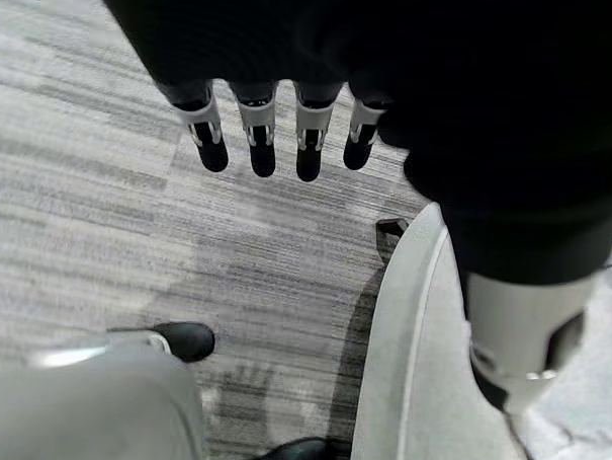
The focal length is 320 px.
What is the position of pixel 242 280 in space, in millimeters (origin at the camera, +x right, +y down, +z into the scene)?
(-115, 90, 565)

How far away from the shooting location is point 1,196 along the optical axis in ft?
1.718

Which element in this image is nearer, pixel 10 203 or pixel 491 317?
pixel 491 317

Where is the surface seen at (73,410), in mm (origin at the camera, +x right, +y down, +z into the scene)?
(-113, 87, 150)

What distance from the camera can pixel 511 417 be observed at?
229 mm

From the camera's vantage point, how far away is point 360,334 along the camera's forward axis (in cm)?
58.4

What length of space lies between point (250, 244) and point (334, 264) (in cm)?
16.4

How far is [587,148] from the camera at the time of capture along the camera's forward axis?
4.7 centimetres

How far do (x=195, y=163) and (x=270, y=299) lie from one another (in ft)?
0.949

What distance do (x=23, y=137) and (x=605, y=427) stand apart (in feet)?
2.732

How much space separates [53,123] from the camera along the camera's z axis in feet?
1.865

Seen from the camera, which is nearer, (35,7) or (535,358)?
(535,358)

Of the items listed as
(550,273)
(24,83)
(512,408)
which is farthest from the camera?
(24,83)

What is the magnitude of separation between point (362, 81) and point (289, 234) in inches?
21.45

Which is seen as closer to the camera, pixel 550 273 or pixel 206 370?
pixel 550 273

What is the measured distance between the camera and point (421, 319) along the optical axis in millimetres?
303

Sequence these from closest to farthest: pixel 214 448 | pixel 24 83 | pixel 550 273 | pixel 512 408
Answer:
pixel 550 273 → pixel 512 408 → pixel 214 448 → pixel 24 83

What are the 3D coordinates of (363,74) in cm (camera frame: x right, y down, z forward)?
(1.1, -2.8, 6.0)

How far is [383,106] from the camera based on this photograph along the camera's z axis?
2.68 inches

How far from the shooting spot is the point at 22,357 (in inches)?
18.69

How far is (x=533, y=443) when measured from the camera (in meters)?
0.220

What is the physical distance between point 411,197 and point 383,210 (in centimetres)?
7.2

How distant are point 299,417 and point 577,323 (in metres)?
0.554
